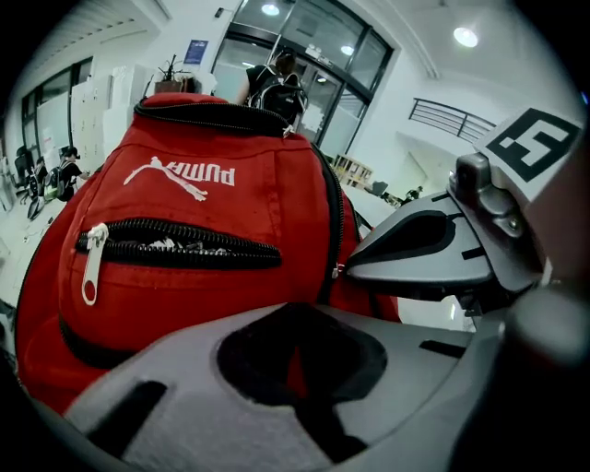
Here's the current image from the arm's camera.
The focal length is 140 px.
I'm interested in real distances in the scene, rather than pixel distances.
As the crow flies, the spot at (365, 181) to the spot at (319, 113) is 1.85 m.
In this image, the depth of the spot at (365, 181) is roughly 2.39 m.
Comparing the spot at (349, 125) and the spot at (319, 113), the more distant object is the spot at (349, 125).
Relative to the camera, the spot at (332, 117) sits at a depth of 2.62 m.
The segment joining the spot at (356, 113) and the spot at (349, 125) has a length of 0.37 m.
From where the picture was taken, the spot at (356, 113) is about 2.70 m away.
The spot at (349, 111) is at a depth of 2.62 m.
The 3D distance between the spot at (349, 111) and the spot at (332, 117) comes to 0.58 m.
